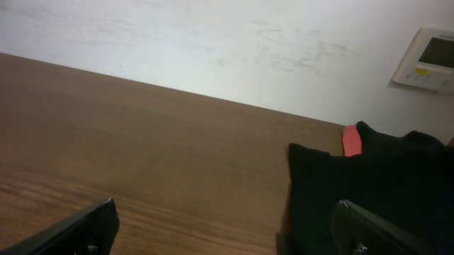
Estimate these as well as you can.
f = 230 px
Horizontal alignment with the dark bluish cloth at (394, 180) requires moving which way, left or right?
right
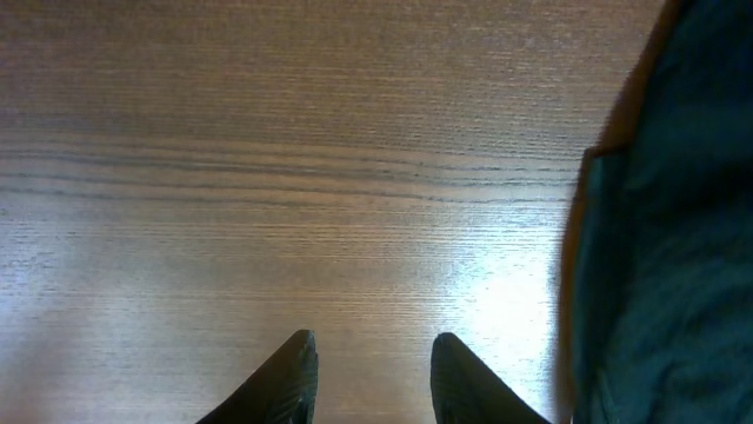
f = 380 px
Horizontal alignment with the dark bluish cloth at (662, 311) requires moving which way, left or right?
right
